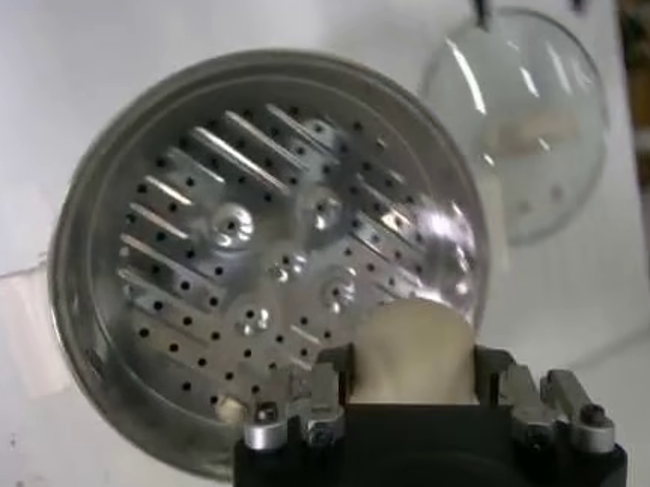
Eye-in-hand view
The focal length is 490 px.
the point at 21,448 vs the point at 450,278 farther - The point at 21,448.
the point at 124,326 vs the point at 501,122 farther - The point at 501,122.
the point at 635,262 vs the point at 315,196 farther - The point at 635,262.
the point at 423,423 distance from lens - 5.9 inches.
